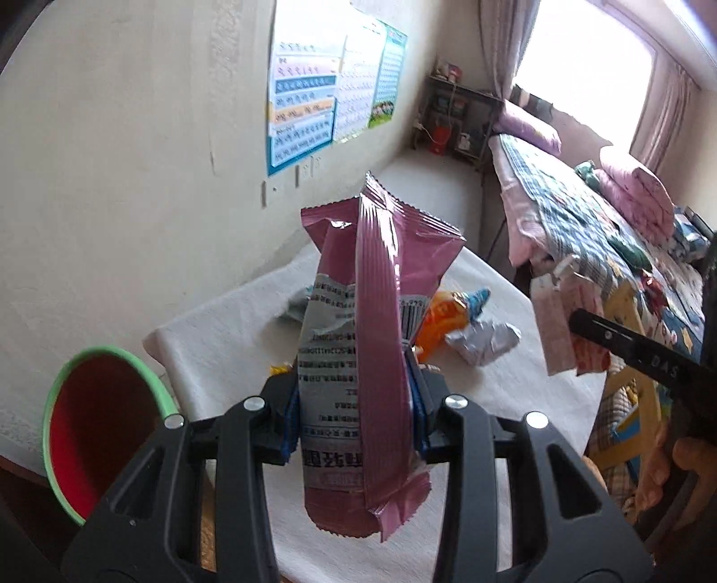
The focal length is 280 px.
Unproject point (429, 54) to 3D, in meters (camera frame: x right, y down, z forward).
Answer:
(0.604, -1.869, 1.636)

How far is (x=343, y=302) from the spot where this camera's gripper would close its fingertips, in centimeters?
4.6

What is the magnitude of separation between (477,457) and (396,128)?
78.61 inches

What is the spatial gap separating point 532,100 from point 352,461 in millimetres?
2995

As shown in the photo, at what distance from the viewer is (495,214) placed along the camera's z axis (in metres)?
1.31

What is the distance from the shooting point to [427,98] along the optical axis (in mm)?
2076

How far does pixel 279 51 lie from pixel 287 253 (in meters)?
0.72

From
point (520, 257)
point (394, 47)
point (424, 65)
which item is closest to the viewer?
point (520, 257)

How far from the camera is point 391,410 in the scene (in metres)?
0.08

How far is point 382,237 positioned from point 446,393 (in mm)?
58

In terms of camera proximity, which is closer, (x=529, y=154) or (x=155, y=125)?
(x=155, y=125)

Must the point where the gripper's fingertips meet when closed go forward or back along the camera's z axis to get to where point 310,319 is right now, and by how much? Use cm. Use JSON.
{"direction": "back", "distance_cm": 3.8}

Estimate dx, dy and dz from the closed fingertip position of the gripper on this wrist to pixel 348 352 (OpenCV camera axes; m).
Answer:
(-0.002, -0.012, -0.044)

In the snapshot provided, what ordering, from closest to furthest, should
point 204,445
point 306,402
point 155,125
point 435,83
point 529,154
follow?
1. point 204,445
2. point 306,402
3. point 155,125
4. point 529,154
5. point 435,83

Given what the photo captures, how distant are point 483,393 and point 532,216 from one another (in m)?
0.56

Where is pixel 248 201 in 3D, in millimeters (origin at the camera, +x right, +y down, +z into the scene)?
(-297, -222, 696)

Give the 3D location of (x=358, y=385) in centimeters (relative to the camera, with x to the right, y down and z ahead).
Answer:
(0.1, 3.1, 7.9)

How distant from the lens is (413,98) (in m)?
1.77

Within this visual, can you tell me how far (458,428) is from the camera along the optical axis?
0.223ft

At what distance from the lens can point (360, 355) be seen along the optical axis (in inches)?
3.17

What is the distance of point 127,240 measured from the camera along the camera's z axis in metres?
0.38

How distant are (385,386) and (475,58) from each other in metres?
2.94

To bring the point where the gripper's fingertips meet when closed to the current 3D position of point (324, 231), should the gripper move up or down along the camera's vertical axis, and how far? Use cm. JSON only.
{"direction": "up", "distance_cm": 5.5}

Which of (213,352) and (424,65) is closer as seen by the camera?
(213,352)

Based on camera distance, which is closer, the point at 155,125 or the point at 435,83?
the point at 155,125

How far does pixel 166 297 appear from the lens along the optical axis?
0.53m

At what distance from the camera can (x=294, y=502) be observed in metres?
0.20
